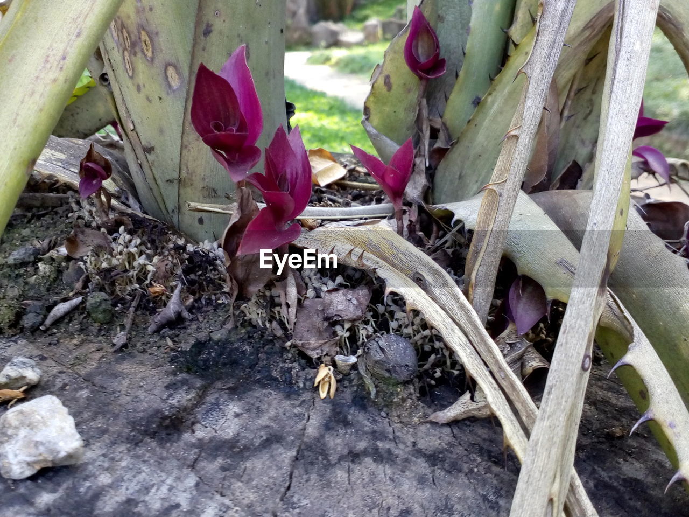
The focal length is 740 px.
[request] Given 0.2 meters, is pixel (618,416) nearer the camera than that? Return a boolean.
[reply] False
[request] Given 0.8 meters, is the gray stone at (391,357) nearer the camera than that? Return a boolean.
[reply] True
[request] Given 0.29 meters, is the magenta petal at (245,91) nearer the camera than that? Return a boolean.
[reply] False
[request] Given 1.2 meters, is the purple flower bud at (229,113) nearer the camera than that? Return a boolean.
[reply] True
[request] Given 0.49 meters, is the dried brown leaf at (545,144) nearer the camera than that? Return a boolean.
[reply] False
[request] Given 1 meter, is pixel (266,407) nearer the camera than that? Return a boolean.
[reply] True
